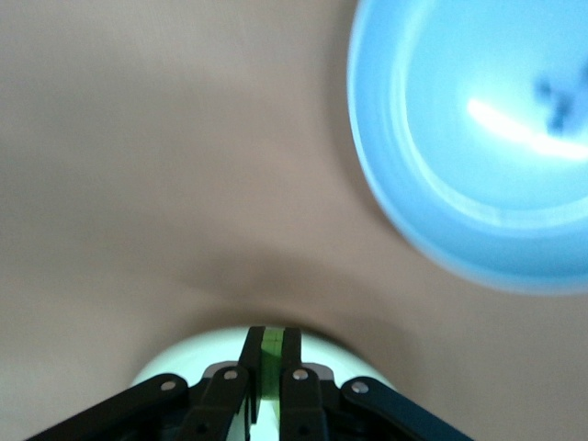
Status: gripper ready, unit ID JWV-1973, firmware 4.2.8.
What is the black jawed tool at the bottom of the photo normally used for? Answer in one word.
Gripping
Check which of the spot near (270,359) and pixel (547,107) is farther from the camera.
pixel (547,107)
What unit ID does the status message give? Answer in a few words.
Unit ID JWV-1973
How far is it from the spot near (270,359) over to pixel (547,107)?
approximately 17.3 cm
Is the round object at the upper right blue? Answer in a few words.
Yes, it's light blue.
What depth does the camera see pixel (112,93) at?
approximately 19.5 cm
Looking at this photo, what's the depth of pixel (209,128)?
approximately 19.5 cm
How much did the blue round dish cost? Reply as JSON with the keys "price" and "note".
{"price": null, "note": "The photo can't show what the dish cost."}
